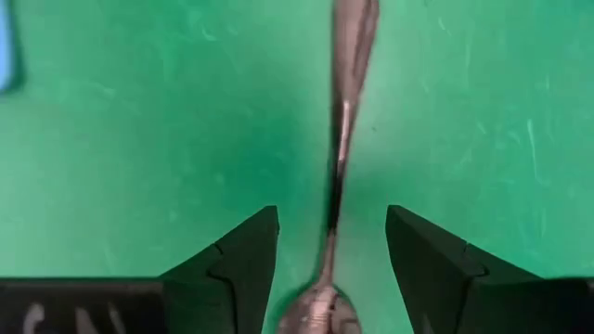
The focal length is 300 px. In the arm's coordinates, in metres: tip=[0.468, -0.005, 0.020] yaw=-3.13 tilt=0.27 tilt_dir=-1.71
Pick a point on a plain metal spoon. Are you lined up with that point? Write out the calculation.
Plain metal spoon: pixel (339, 147)
Where the gripper would land: (322, 208)
Offset right in the image ≈ 0.006 m
Offset up in the image ≈ 0.026 m
Image right, in the arm's axes = (cos(yaw), sin(yaw)) = (cos(-3.13), sin(-3.13)) = (-1.000, -0.012)
Image up, in the arm's axes = (-sin(yaw), cos(yaw)) = (0.012, -1.000)
Move = offset right × image right + offset up × image up = 0.006 × (-1.000, -0.012) + 0.026 × (0.012, -1.000) = (-0.006, -0.026) m
Goal = tip + move = (0.468, -0.005) + (-0.006, -0.026) = (0.462, -0.031) m
Distance to move = √((-0.006)² + (-0.026)²) = 0.027 m
Lined up (within 0.02 m)? 0.027 ≥ 0.02, so no
